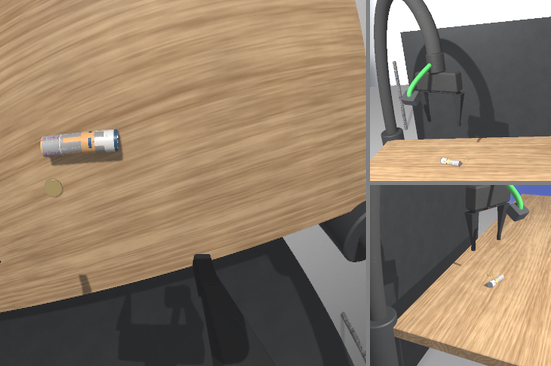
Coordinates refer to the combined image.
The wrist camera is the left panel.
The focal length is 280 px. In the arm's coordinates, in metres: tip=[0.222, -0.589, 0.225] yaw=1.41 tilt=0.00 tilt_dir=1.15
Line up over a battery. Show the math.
Battery: at (80, 143)
Where the gripper would land: (111, 165)
Error right in the picture: about -0.023 m
Error up in the picture: about 0.027 m
Picture right, in the arm's axes = (cos(yaw), sin(yaw)) = (cos(1.41), sin(1.41)) = (0.160, 0.987)
Picture up, in the arm's axes = (-sin(yaw), cos(yaw)) = (-0.987, 0.160)
Move = error right * picture right + error up * picture up = -0.023 * (0.160, 0.987) + 0.027 * (-0.987, 0.160) = (-0.030, -0.018) m
New position = tip + move = (0.222, -0.589) + (-0.030, -0.018) = (0.192, -0.607) m
Distance to move = sqrt((-0.030)^2 + (-0.018)^2) = 0.035 m
Lined up before moving (within 0.02 m)? 0.035 >= 0.02, so no
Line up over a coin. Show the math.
Coin: at (53, 187)
Where the gripper would land: (111, 165)
Error right in the picture: about -0.055 m
Error up in the picture: about -0.020 m
Picture right, in the arm's axes = (cos(yaw), sin(yaw)) = (cos(1.41), sin(1.41)) = (0.160, 0.987)
Picture up, in the arm's axes = (-sin(yaw), cos(yaw)) = (-0.987, 0.160)
Move = error right * picture right + error up * picture up = -0.055 * (0.160, 0.987) + (-0.020) * (-0.987, 0.160) = (0.011, -0.057) m
New position = tip + move = (0.222, -0.589) + (0.011, -0.057) = (0.233, -0.646) m
Distance to move = sqrt(0.011^2 + (-0.057)^2) = 0.058 m
Lined up before moving (within 0.02 m)? 0.058 >= 0.02, so no
